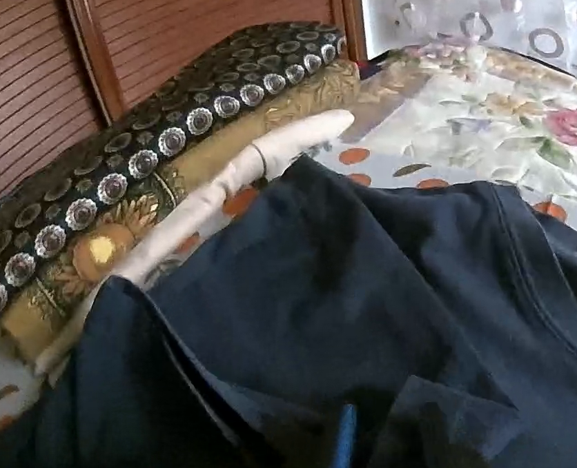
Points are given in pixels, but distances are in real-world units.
straight-line distance the spot at pixel (x=422, y=343) to the spot at pixel (x=124, y=340): 14.7 cm
the spot at pixel (x=551, y=160)/the spot at pixel (x=480, y=72) closer to camera: The spot at pixel (x=551, y=160)
camera depth of the spot at pixel (x=422, y=343): 17.9 cm
camera-to-spot at pixel (x=301, y=230) distance: 25.5 cm
farther one between the spot at pixel (x=535, y=171) and the spot at pixel (x=124, y=340): The spot at pixel (x=535, y=171)
measured depth of the spot at pixel (x=551, y=74): 103.2 cm
real distance the spot at pixel (x=480, y=72) to the spot at pixel (x=535, y=171): 50.4 cm
the spot at pixel (x=551, y=74) to the spot at pixel (x=551, y=160) straight line: 51.7 cm
